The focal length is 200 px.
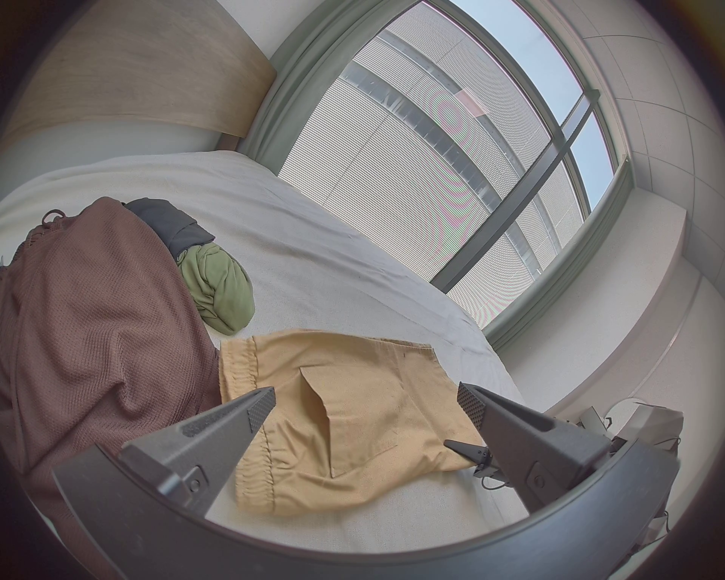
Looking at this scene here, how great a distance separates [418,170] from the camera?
1.060m

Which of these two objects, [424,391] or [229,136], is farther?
[229,136]

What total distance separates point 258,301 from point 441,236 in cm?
134.8

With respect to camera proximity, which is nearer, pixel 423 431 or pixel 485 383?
pixel 423 431

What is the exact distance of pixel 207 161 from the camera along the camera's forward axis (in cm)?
48.4

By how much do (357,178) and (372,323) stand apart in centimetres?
96.8

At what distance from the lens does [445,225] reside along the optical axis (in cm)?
128.4

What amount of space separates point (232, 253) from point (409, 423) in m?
0.402

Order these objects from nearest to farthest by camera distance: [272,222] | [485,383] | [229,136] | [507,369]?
[272,222] < [485,383] < [229,136] < [507,369]

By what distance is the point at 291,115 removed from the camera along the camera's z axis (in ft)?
2.396

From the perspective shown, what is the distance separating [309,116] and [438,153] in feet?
2.545

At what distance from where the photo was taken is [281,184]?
2.755 feet

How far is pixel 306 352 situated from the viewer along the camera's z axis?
213mm

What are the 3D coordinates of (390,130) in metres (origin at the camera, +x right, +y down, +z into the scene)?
(0.161, -0.917, 0.920)

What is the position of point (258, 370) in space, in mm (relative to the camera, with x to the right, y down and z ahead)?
(-93, 72, 156)

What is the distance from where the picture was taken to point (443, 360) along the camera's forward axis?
1.735 feet

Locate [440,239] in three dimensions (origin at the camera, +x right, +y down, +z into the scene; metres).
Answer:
(0.573, -0.377, 1.342)

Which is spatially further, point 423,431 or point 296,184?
point 296,184

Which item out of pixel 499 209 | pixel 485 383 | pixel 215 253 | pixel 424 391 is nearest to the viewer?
pixel 215 253

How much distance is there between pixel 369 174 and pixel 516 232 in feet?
3.869

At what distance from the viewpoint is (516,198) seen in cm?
111.0

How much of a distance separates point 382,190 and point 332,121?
0.500 meters

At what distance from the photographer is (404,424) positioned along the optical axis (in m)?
0.247
